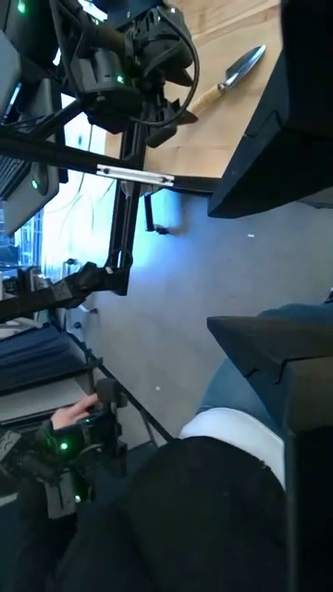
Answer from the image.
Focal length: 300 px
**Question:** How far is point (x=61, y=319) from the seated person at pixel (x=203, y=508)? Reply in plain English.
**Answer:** 2945 mm

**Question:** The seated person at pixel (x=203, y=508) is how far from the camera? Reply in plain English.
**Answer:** 426 mm from the camera.

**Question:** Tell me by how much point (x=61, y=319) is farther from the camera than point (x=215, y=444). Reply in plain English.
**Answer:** Around 2588 mm, I think.

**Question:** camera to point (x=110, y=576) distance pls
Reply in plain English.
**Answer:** I'd say 346 mm.

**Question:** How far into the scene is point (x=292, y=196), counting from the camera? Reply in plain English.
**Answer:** I'd say 88 mm.

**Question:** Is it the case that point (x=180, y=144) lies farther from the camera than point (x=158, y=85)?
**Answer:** Yep

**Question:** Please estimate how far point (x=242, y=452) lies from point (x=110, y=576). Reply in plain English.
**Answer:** Just about 274 mm.

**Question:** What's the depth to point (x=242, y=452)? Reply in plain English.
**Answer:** Around 527 mm.

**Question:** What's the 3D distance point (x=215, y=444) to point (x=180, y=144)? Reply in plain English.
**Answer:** Close to 559 mm.

